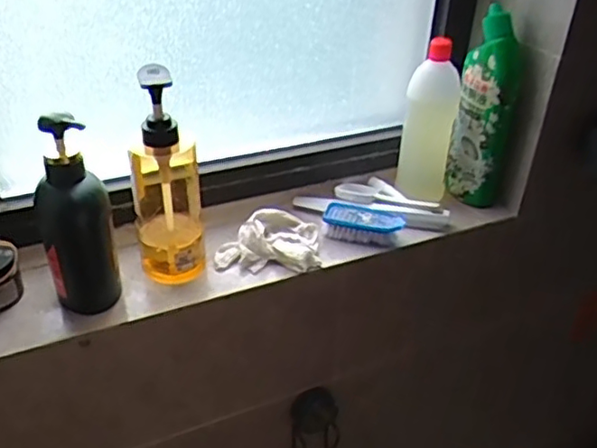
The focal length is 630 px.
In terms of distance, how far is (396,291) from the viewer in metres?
0.810

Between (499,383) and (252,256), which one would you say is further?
(499,383)

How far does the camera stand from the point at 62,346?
611 mm

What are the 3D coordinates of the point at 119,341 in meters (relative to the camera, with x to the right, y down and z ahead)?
(-0.179, 0.118, 0.633)

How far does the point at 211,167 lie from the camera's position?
74.7cm

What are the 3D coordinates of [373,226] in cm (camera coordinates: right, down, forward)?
(8.8, 0.3, 74.0)

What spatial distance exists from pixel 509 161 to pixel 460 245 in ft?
0.408

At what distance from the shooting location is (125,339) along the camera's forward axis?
0.635m

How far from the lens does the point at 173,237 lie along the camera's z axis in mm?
685

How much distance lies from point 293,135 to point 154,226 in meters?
0.230

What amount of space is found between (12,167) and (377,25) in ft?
1.422

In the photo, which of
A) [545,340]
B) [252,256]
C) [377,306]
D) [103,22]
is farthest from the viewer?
[545,340]

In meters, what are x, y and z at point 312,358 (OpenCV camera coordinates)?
(0.019, 0.173, 0.815)

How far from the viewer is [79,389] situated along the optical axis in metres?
0.630

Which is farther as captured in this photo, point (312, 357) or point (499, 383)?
point (499, 383)

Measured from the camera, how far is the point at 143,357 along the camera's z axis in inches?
25.73

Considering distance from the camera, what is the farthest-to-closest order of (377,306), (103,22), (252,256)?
(377,306)
(252,256)
(103,22)

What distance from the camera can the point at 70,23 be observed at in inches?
24.09

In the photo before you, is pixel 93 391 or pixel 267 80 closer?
pixel 93 391

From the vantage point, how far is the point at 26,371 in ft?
1.954

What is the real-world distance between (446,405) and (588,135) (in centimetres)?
53.3

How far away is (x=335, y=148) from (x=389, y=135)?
0.265ft

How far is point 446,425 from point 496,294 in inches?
11.90
